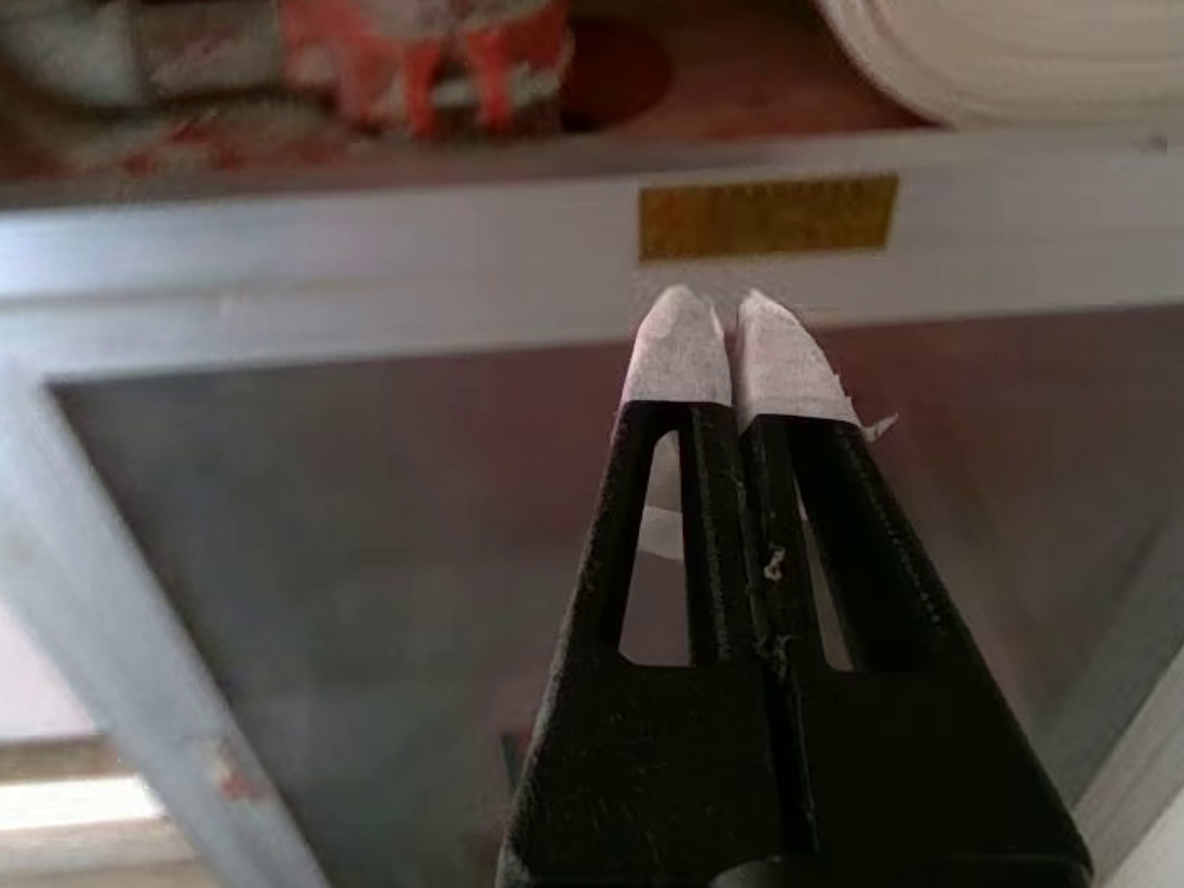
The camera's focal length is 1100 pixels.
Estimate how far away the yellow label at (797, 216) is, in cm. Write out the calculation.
Real size ≈ 9.1 cm
Endpoints: (638, 225), (891, 212)
Apparent size = √((891 − 638)² + (225 − 212)²) = 253 px
Depth = focal length × real size ÷ apparent size = 1100 × 9.1 ÷ 253 = 39.6 cm
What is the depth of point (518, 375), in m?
0.44
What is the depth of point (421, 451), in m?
0.47
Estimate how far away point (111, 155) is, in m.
0.41
